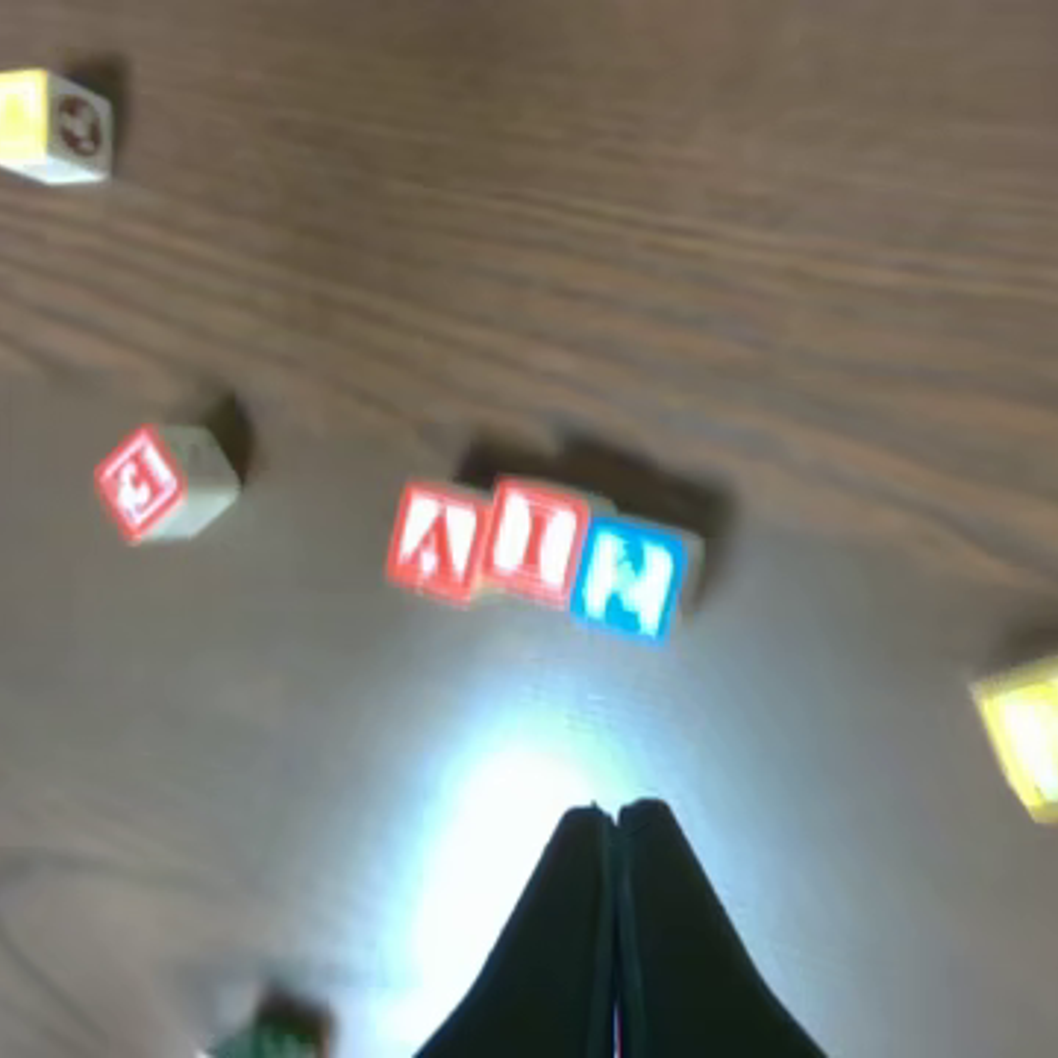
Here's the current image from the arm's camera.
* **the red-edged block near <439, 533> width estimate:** 2.9cm
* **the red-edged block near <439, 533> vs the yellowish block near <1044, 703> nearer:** The yellowish block
